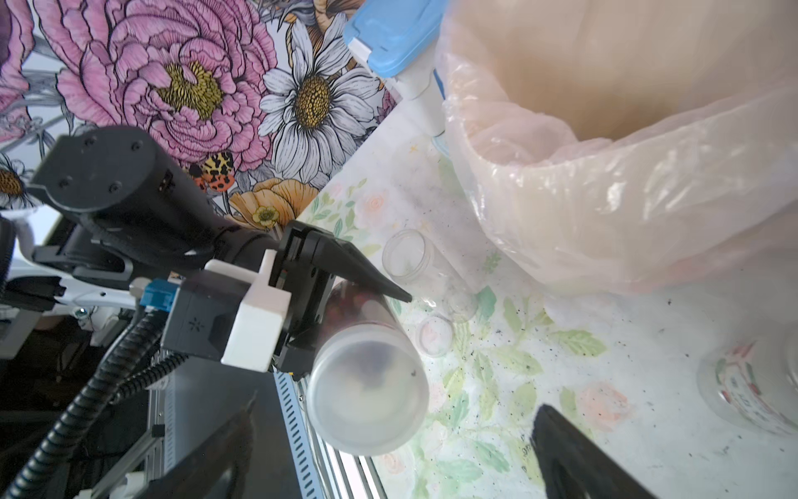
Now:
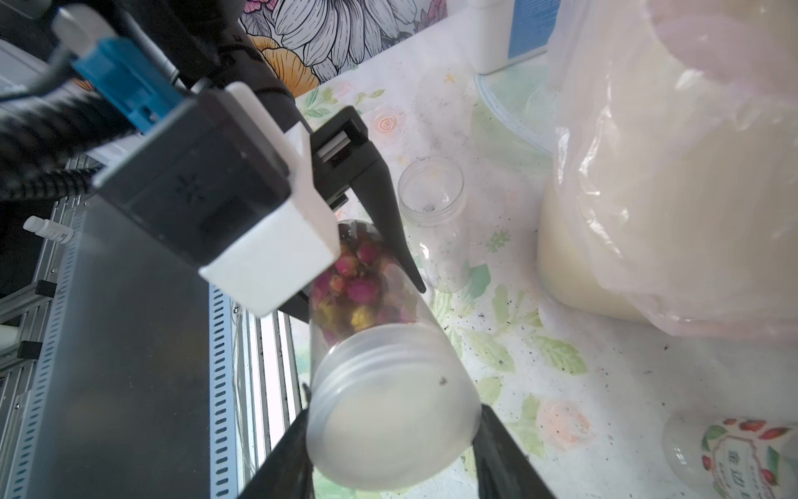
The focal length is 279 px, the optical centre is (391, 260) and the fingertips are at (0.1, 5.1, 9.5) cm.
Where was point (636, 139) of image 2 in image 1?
[496, 192]
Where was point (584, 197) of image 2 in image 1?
[489, 231]
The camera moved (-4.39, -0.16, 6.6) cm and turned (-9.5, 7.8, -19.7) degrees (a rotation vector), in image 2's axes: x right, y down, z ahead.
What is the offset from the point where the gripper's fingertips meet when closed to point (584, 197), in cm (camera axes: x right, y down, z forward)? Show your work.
Same point in image 1: (489, 231)
Lens distortion: small
Without the rotation = (489, 231) rotated by (9.5, -7.8, 19.7) degrees = (462, 214)
Parallax in x = 462 − 584 = -122 px
Pixels from centre = 462 − 391 = 71 px
Depth = (focal length × move right − pixels from centre × move ahead) ÷ parallax = (279 × (-4.39) − 71 × 6.6) ÷ (-122) = (-1224.81 − 468.6) ÷ (-122) = -1693.41 ÷ (-122) = 13.9 cm
Right of the camera ≈ 9.6 cm
Down from the camera ≈ -2.9 cm
From the fingertips = (right, down, depth) − fingertips = (9.6, -2.9, 13.9) − (0.1, 5.1, 9.5) = (9.5, -8.0, 4.4) cm
Between the fingers? no
